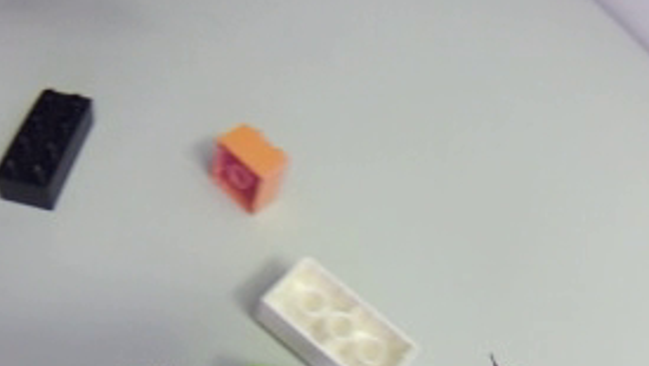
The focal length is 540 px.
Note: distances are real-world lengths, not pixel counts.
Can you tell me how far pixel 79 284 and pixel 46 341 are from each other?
0.031 metres

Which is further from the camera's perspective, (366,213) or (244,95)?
(244,95)

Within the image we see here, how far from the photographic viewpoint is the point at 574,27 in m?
0.552

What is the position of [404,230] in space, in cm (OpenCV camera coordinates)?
(4.4, 2.6, 29.2)

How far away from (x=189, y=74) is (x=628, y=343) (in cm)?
32.1

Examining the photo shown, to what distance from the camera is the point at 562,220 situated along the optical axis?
1.101 ft

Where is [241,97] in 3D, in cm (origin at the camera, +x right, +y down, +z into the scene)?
(-5.0, -5.2, 32.4)

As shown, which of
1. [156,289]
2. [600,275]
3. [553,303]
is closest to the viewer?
[156,289]

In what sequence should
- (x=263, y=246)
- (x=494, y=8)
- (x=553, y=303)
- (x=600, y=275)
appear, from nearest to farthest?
(x=263, y=246)
(x=553, y=303)
(x=600, y=275)
(x=494, y=8)

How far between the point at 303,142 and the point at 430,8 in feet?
0.755

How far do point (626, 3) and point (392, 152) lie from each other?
51.3 centimetres

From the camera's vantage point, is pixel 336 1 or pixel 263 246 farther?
pixel 336 1

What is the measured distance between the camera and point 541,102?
0.419m

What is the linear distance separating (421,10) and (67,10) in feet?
0.957

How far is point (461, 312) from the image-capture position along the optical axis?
267 millimetres

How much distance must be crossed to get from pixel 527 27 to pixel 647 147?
0.557 ft

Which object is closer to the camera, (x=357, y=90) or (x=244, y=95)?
(x=244, y=95)

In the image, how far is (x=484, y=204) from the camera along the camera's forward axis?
32.2 centimetres

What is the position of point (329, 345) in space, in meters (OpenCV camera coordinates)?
(0.002, 0.068, 0.218)

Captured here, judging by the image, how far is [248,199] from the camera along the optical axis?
0.267 metres

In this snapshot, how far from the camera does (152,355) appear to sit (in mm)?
211

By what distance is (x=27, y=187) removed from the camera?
0.227m

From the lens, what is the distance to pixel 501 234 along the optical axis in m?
0.311
